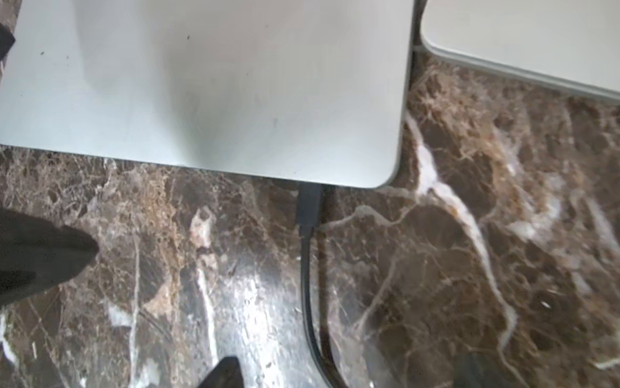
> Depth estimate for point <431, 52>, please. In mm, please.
approximately 126 mm
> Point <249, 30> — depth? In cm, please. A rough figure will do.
approximately 15 cm
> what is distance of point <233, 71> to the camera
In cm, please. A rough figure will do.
approximately 15 cm
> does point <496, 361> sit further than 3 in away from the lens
yes
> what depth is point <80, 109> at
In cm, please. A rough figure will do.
approximately 18 cm
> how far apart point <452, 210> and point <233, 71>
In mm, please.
approximately 105 mm
